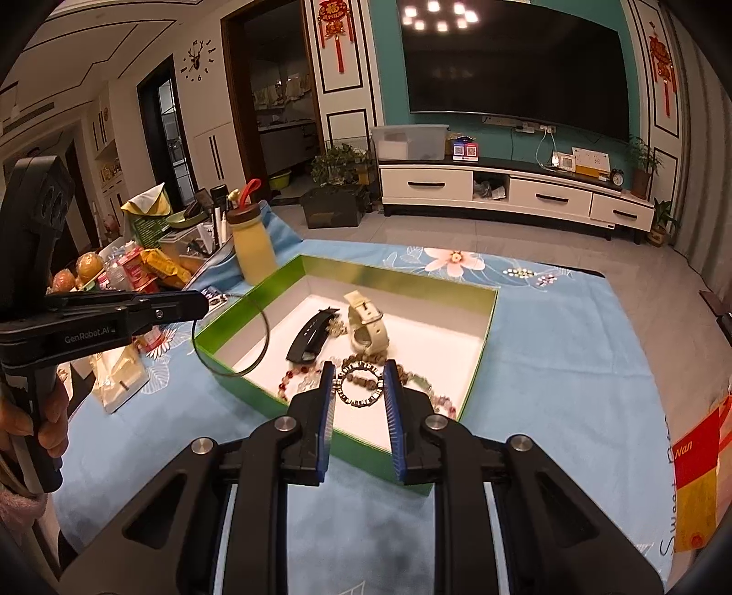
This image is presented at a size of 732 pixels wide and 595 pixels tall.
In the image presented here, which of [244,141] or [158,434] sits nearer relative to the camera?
[158,434]

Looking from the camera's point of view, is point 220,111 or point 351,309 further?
point 220,111

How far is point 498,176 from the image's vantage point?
1.574 meters

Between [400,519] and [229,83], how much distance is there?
2.967 meters

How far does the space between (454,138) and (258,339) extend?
182.5 centimetres

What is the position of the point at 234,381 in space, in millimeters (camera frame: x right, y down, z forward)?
(-123, 81, 244)

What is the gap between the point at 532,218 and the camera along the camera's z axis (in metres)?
1.552

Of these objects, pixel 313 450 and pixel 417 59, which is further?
pixel 417 59

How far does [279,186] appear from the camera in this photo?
3028mm

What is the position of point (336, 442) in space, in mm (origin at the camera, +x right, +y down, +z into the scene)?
(-19, 109, 191)

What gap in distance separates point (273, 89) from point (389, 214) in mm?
3112

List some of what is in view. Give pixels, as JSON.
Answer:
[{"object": "thin wire hoop", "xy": [231, 337]}, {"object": "small beaded ring", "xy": [359, 383]}]

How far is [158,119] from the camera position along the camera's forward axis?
2.492 meters

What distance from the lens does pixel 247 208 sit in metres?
0.436

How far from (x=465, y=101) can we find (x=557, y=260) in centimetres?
117.3

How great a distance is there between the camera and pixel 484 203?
1.599 m

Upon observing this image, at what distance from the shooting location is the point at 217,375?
28.1cm

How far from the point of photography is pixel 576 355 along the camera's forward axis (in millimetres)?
268
